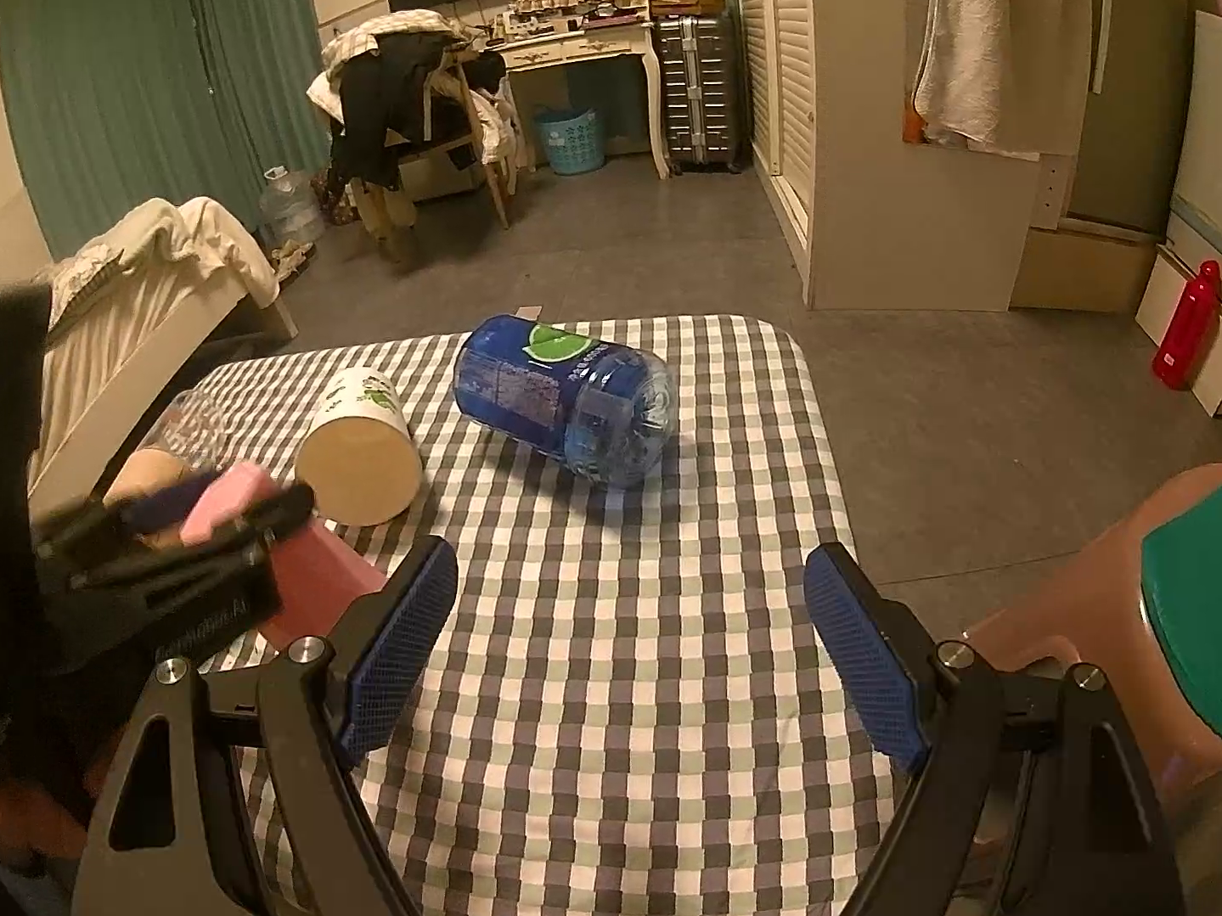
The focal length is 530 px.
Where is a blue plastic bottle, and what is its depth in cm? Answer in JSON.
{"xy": [588, 402], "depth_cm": 23.3}
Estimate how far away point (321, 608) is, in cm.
16.9
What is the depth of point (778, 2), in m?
1.291
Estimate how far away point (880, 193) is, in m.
1.023
